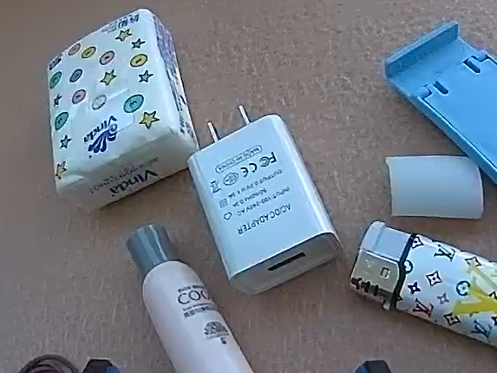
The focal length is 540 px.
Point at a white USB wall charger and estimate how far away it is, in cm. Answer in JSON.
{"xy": [267, 217], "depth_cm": 15.8}
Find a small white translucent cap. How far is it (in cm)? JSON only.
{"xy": [427, 186], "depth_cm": 15.4}
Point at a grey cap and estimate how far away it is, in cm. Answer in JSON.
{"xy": [147, 245], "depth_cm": 18.1}
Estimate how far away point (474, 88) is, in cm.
16.3
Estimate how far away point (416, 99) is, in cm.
16.6
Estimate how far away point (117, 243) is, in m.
0.205
